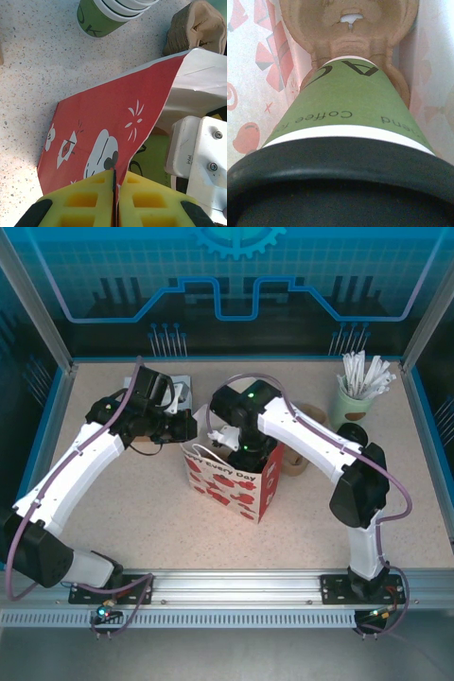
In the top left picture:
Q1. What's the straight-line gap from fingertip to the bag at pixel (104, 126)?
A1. 1.3 in

